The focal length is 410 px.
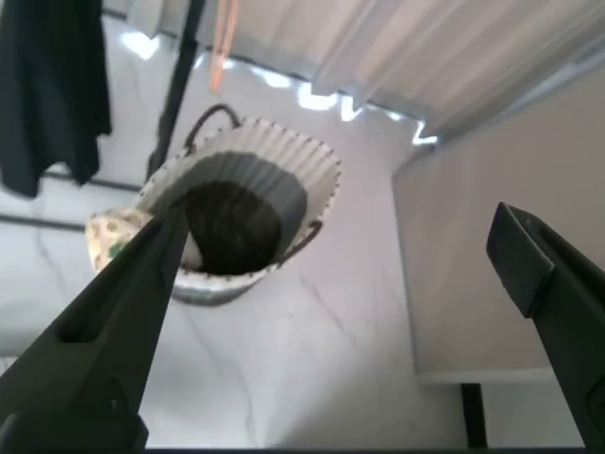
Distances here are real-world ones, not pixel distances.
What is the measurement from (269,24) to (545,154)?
3.127ft

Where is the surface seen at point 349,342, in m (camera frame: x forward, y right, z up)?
(1.349, 0.156, -0.381)

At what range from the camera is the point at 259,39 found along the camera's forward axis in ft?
4.657

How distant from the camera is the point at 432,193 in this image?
4.834 feet

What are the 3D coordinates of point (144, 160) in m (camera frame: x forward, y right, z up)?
(1.251, -0.482, 0.202)

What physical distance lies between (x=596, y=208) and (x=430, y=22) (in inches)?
28.30

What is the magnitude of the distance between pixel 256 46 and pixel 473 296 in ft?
3.683

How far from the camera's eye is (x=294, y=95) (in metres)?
1.570

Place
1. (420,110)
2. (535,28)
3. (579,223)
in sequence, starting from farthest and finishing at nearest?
(420,110), (535,28), (579,223)

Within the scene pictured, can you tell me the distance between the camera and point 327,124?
1.595 meters

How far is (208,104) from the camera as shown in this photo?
140.8 centimetres

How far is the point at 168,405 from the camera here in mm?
1072

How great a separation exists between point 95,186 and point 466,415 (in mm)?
1444

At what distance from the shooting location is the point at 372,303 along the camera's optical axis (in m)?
1.430

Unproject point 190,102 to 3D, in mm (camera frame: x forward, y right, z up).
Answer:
(1385, -377, 420)

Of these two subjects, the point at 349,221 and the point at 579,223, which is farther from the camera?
the point at 349,221

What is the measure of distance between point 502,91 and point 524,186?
518 mm

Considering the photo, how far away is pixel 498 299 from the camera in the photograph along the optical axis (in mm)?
1185

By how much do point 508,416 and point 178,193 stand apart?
3.970ft

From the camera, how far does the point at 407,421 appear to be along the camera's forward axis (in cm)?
134.7

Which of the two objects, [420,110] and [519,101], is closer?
[519,101]

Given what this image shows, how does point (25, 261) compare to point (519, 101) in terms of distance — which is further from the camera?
point (519, 101)

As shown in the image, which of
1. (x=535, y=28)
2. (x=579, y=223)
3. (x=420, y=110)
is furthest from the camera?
(x=420, y=110)
